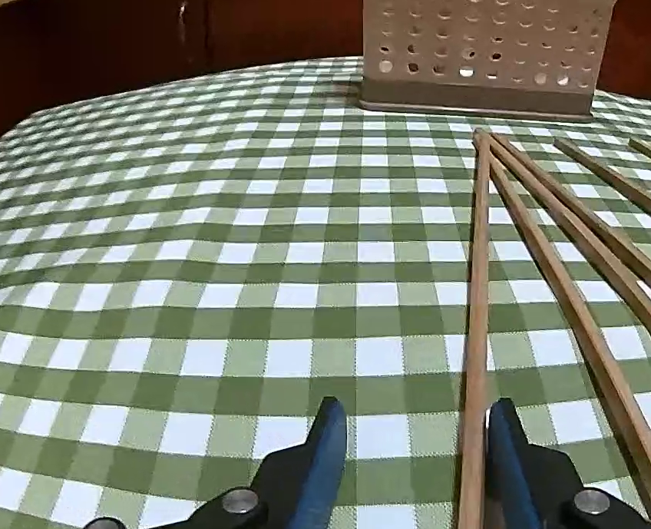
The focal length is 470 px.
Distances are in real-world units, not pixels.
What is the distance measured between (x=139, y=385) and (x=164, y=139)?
22.1 cm

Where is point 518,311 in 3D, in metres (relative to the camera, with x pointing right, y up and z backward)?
(0.069, -0.016, -0.159)

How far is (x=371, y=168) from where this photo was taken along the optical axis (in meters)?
0.254

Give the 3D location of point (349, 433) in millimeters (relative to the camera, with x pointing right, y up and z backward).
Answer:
(6, -47, -127)

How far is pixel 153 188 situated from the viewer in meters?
0.256

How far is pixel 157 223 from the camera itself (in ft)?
0.734

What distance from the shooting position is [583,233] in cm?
18.9

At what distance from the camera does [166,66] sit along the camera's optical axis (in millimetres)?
703

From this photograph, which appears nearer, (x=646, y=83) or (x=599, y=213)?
(x=599, y=213)

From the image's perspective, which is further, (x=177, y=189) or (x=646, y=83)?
(x=646, y=83)

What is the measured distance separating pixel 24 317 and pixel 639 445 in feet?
0.760

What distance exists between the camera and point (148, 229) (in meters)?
0.220

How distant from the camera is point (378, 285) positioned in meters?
0.175

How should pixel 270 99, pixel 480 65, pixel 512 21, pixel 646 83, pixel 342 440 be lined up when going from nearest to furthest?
pixel 342 440 → pixel 512 21 → pixel 480 65 → pixel 270 99 → pixel 646 83

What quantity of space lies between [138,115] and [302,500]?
374mm

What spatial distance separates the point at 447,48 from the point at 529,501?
0.991 feet

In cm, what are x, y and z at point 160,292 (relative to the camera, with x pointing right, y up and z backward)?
(-6.6, -1.0, -18.0)

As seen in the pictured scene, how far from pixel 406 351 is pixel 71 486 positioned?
0.378 ft

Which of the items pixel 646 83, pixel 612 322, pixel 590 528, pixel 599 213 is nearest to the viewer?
pixel 590 528

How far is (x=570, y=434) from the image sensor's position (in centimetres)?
11.8

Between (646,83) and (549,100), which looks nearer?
(549,100)

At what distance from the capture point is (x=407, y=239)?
199mm

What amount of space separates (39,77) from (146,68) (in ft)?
0.802
